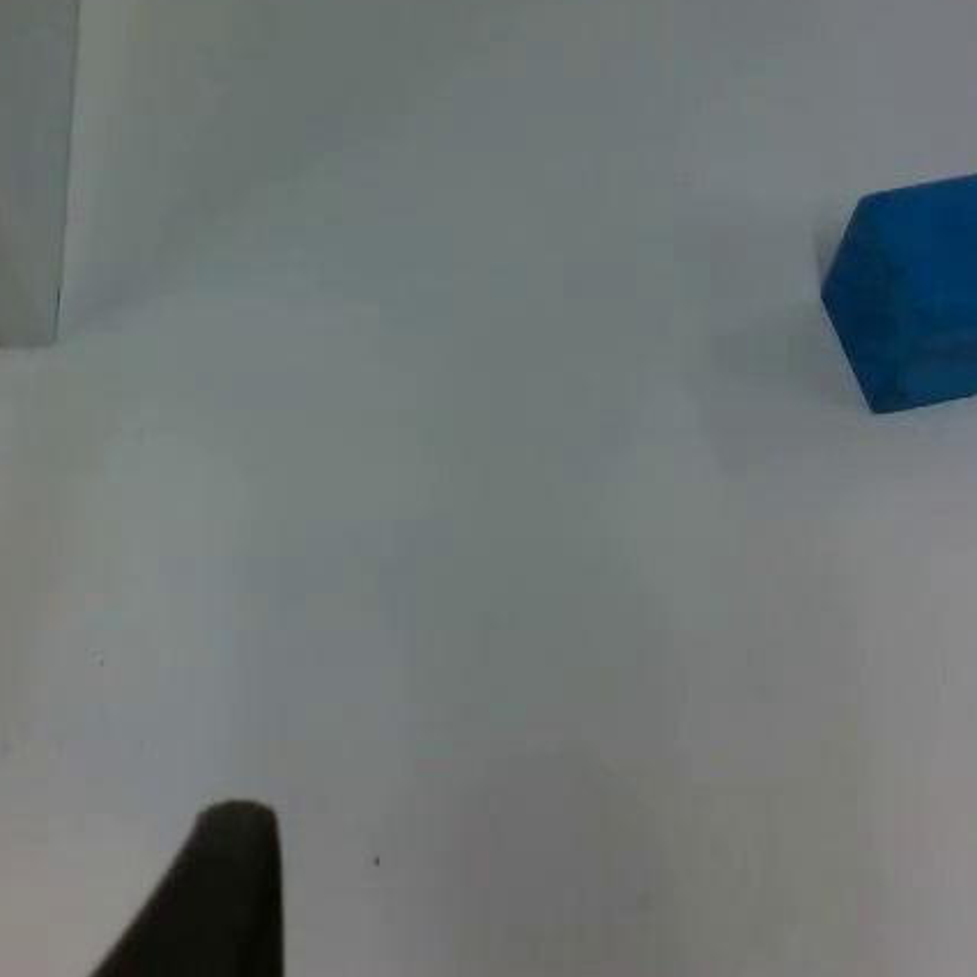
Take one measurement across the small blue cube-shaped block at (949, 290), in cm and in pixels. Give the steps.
Physical size: about 6.8 cm
Endpoints: (928, 182), (971, 396)
Apparent size = sqrt((971 - 928)^2 + (396 - 182)^2) = 218 px
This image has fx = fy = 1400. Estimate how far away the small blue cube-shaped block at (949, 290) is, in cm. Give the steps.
Depth = focal length * physical size / apparent size = 1400 * 6.8 / 218 = 43.7 cm
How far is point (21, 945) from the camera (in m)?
0.386
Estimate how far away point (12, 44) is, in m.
0.435
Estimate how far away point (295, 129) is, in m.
0.506
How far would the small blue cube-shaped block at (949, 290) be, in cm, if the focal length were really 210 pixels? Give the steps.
Depth = focal length * physical size / apparent size = 210 * 6.8 / 218 = 6.6 cm
